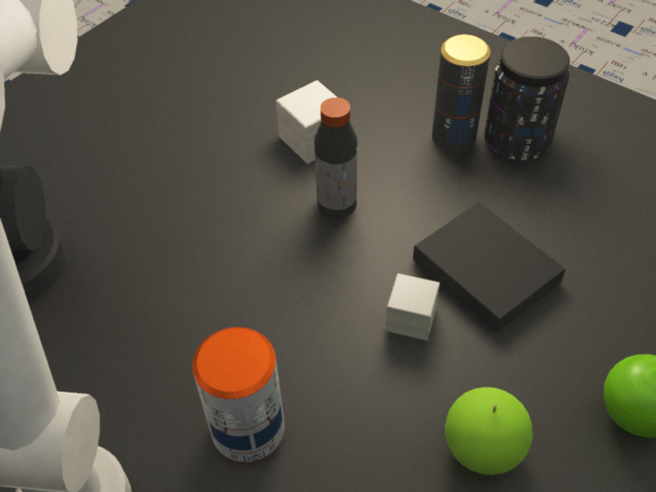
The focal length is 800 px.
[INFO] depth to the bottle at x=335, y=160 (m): 0.818
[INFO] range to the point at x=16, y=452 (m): 0.546
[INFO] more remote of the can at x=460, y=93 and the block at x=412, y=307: can
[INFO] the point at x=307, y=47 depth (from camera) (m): 1.086
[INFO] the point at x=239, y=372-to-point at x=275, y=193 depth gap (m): 0.290
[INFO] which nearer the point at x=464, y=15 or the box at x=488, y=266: box at x=488, y=266
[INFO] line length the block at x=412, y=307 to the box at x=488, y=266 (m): 0.105
